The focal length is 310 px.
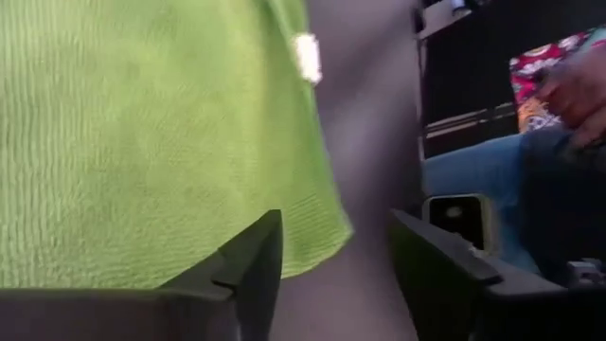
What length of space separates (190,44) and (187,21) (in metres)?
0.011

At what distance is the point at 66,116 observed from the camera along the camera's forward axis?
0.340 feet

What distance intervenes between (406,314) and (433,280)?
16.4 centimetres

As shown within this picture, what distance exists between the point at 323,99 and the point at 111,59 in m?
0.116

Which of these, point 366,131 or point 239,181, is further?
point 366,131

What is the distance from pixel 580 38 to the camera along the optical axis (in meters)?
1.685

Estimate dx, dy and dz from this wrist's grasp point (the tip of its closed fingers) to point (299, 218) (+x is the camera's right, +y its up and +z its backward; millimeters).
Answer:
(-13, -5, -52)

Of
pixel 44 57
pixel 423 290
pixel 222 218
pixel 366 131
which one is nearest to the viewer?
pixel 423 290

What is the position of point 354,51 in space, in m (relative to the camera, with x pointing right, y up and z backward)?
(0.036, 0.090, -0.228)

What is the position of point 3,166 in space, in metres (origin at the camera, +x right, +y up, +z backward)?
(-0.091, 0.002, -0.092)

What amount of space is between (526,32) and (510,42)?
0.094 metres

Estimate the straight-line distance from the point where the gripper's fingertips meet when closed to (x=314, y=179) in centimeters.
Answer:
6.1

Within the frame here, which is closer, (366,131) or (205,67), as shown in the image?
(205,67)

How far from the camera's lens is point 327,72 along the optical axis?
0.660 ft

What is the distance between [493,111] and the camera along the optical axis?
179.6 centimetres

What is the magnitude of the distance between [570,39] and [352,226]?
7.387 feet

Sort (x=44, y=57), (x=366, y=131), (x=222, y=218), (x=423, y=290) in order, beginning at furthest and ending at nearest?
1. (x=366, y=131)
2. (x=222, y=218)
3. (x=44, y=57)
4. (x=423, y=290)

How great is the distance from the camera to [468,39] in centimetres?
212.6

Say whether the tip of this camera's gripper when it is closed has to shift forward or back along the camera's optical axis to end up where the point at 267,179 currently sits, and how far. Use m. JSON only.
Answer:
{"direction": "forward", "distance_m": 0.049}

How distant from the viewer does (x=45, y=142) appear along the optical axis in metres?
0.099

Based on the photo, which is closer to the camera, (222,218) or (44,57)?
(44,57)

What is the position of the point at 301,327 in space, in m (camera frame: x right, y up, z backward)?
(-0.002, -0.078, -0.155)

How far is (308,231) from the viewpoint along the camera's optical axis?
16.2 centimetres

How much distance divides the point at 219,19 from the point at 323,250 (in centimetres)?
13.1

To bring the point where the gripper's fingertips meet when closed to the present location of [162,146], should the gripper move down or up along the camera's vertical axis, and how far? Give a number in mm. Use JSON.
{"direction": "up", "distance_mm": 30}

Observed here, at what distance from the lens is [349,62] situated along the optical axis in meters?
0.222

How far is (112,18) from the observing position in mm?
118
